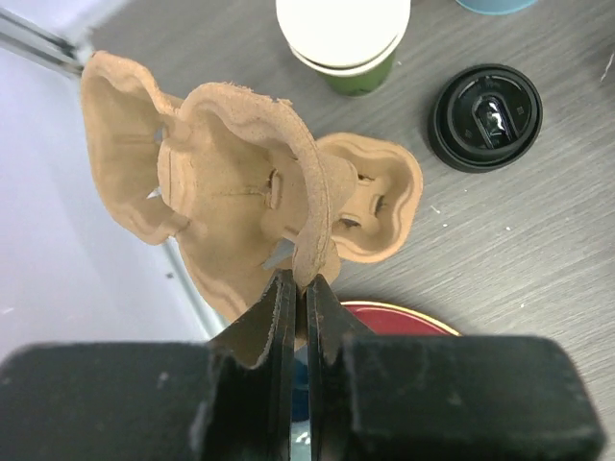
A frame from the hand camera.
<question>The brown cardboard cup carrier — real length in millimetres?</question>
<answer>About 236 mm</answer>
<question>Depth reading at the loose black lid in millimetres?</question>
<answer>About 307 mm</answer>
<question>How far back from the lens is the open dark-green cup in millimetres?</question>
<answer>About 250 mm</answer>
